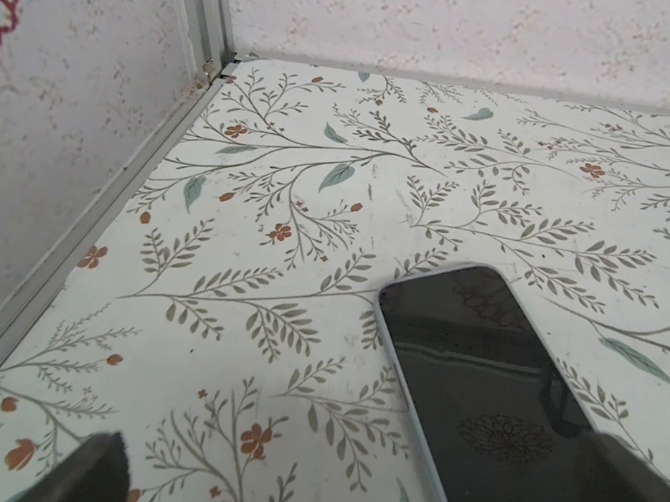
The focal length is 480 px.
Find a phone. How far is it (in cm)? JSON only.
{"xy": [498, 417], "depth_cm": 19.9}
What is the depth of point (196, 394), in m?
0.216
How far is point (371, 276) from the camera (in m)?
0.262
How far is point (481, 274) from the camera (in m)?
0.251
